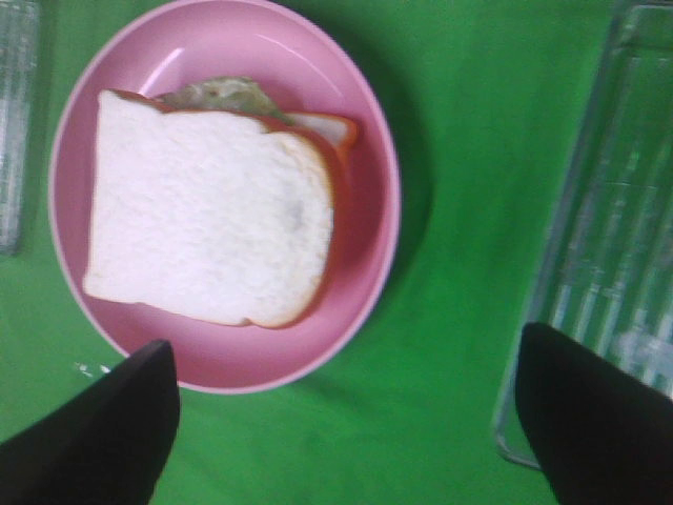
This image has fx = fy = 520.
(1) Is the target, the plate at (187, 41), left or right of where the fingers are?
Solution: Left, no doubt.
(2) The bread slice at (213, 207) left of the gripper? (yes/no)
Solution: yes
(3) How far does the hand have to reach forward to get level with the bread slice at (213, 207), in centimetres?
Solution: Around 13.2 cm to go.
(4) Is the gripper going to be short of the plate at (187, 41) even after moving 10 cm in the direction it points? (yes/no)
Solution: yes
